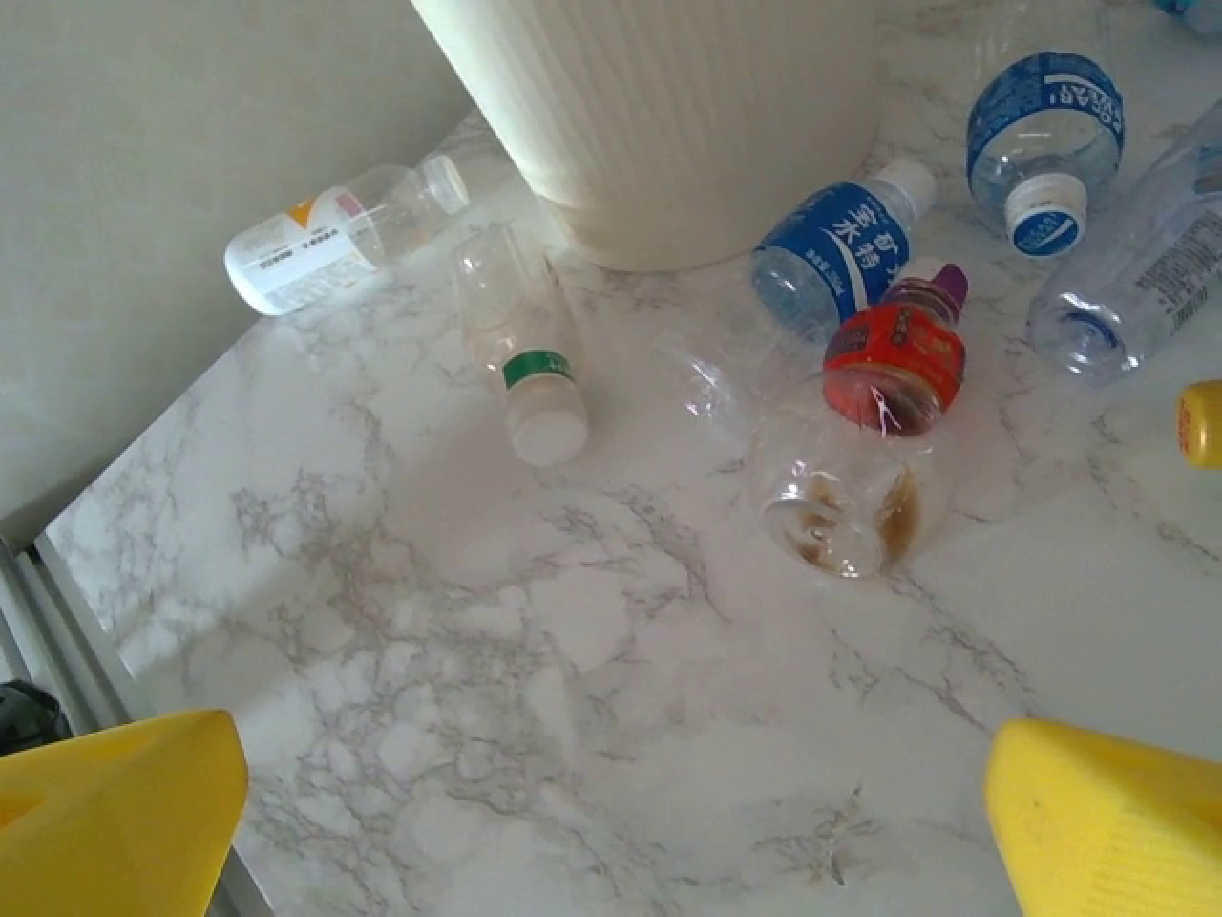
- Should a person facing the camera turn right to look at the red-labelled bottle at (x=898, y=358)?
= no
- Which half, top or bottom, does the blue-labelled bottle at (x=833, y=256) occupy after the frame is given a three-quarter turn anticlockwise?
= bottom
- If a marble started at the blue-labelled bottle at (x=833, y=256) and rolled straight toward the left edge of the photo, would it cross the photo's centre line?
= yes
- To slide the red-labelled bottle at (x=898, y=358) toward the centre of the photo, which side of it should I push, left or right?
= right
